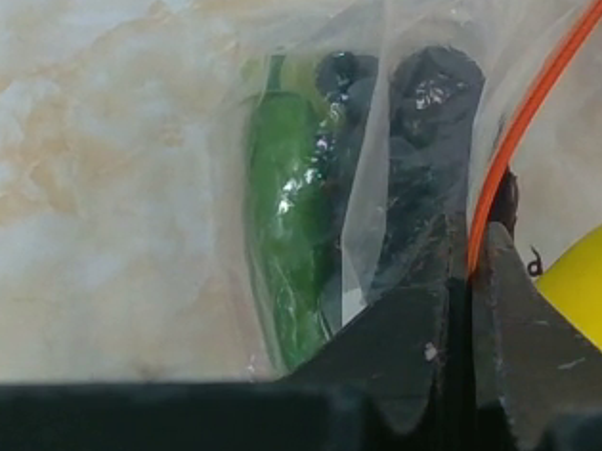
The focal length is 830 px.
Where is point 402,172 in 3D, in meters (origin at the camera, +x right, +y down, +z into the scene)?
(0.032, -0.017, 0.260)

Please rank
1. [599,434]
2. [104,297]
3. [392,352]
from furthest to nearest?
[104,297] > [392,352] > [599,434]

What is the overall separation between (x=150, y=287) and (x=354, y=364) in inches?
9.50

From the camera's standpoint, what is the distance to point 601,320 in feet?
0.771

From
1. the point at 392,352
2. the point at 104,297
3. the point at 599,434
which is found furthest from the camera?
the point at 104,297

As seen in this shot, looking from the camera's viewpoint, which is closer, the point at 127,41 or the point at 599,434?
the point at 599,434

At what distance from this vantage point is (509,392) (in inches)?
2.91

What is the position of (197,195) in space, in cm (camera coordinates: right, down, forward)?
(-3.7, -1.2, 32.7)

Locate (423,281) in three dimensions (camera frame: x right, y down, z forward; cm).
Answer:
(1.7, 0.8, 11.1)

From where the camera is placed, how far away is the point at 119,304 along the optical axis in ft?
1.042

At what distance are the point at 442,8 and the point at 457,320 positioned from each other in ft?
0.902

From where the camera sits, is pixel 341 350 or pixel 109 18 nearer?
pixel 341 350

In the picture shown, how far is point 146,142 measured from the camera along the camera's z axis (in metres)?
0.327

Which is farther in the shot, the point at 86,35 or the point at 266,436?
the point at 86,35

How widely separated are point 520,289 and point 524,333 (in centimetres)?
1.6

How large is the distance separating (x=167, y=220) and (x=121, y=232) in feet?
0.053

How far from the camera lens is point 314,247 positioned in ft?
0.842

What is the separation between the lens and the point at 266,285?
264 millimetres

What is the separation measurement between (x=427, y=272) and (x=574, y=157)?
0.269 meters

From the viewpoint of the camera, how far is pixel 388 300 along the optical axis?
105 mm

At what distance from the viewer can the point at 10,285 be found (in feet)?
1.025

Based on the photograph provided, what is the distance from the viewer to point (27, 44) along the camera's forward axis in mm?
323

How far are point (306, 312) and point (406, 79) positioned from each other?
0.088m
